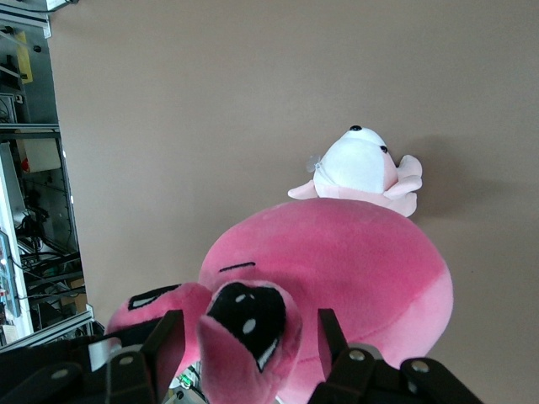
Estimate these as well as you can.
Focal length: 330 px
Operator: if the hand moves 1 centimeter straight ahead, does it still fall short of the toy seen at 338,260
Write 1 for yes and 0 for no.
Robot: 1
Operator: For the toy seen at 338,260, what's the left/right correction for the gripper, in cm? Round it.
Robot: right: 5
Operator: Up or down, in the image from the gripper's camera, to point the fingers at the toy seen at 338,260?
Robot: up
